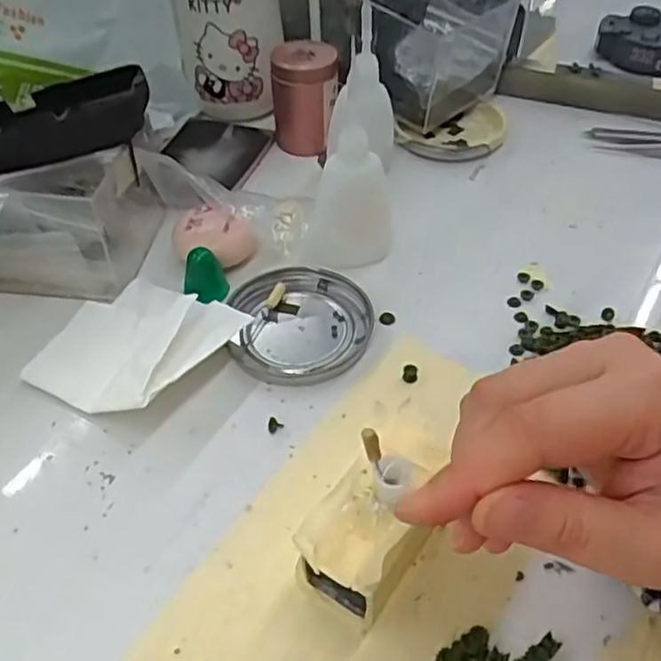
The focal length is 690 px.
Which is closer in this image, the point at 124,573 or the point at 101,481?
the point at 124,573

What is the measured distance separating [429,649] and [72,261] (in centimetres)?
26.1

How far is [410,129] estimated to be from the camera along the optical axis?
49.3 centimetres

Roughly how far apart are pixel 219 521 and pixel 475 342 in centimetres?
16.2

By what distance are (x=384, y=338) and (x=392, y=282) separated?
1.84 inches

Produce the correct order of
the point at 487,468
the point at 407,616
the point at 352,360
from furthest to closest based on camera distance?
1. the point at 352,360
2. the point at 407,616
3. the point at 487,468

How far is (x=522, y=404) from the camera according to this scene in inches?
7.85

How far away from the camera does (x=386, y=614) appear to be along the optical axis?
26.4cm

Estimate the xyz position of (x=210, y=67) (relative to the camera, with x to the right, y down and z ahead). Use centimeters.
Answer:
(-8.5, -18.6, 48.8)

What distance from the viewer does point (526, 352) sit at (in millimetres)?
357

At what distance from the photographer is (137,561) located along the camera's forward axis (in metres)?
0.281

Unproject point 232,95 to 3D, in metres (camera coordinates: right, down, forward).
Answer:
(-0.071, -0.170, 0.500)

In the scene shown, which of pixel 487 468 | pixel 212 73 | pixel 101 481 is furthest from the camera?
pixel 212 73

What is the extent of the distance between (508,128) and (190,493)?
1.131 ft

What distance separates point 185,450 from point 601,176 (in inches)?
13.17

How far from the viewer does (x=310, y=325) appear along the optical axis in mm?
370

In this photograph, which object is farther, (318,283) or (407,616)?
(318,283)

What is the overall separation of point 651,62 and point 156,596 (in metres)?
0.539

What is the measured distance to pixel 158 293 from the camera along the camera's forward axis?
0.379m

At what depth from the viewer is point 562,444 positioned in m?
0.192

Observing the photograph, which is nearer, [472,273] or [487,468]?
[487,468]

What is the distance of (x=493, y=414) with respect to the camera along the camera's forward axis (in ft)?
0.667

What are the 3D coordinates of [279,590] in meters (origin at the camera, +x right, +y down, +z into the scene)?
(-0.020, 0.102, 0.271)
